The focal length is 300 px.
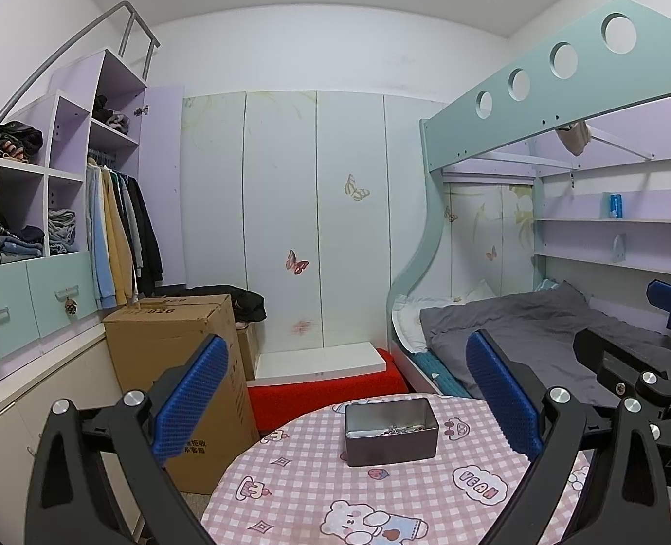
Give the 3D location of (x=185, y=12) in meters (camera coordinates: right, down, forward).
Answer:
(-1.001, -1.622, 1.193)

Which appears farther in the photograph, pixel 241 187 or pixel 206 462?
pixel 241 187

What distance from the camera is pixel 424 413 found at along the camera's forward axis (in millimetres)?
478

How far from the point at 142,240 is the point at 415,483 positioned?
140.7 cm

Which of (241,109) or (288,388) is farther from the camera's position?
(241,109)

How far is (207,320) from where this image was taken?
0.85 meters

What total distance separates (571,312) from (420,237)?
999mm

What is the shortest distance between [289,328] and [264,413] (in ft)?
1.66

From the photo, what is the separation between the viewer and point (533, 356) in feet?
3.22

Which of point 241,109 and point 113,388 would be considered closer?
point 113,388

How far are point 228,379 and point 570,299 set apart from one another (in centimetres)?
180.0

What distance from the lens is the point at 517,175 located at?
1647 millimetres

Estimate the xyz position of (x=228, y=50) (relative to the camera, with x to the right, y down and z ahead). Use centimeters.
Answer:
(-64.9, -128.5, 133.4)

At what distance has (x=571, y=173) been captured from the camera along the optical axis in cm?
138.7

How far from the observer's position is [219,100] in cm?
137.7

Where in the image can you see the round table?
[297,508]

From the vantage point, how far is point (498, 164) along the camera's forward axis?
63.47 inches

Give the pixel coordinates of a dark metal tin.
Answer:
[390, 430]

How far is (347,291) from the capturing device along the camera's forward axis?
164.3 centimetres
